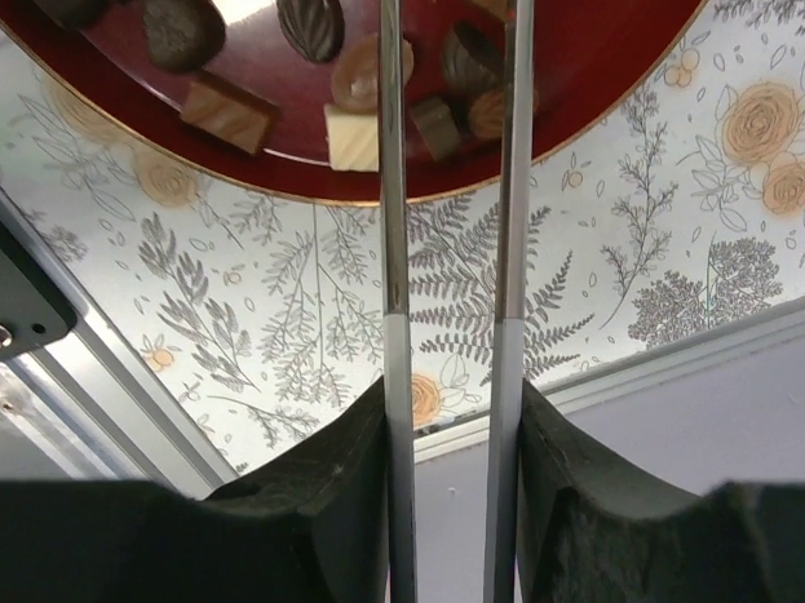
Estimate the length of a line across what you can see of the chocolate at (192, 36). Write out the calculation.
Actual size ~ 2.9 cm
Opposite edges: (146, 36), (225, 36)
Size in the image = 225 - 146 = 79 px
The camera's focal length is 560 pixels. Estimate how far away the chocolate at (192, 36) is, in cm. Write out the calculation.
Depth = focal length * actual size / size in the image = 560 * 2.9 / 79 = 20.6 cm
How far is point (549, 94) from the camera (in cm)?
24.9
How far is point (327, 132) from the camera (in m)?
0.238
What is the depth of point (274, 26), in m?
0.227
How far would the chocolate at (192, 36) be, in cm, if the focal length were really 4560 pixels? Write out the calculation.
Depth = focal length * actual size / size in the image = 4560 * 2.9 / 79 = 167.4 cm
